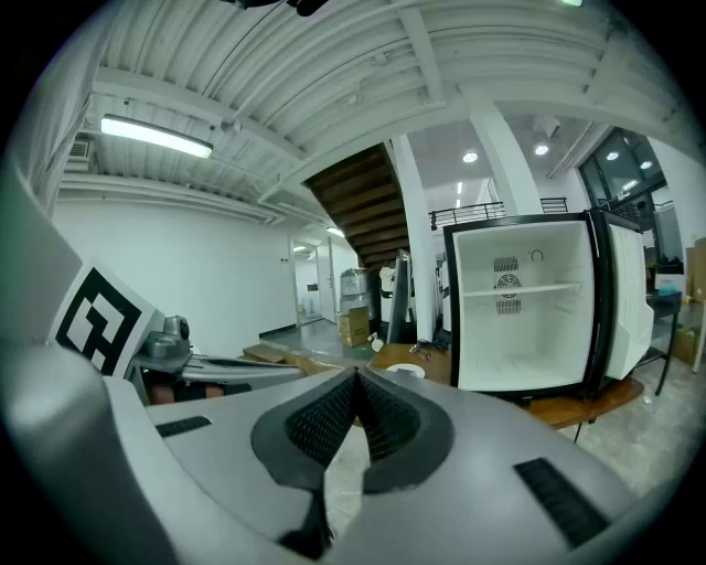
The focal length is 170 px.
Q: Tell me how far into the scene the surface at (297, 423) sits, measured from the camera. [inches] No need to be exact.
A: 2 inches
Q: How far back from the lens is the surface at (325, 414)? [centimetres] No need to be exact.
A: 7 centimetres
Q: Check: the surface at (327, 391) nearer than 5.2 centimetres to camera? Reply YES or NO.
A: NO
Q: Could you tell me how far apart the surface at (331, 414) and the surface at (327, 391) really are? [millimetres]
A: 16 millimetres
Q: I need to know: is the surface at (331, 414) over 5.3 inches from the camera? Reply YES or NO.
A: NO
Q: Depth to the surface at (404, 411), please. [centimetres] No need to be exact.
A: 6 centimetres
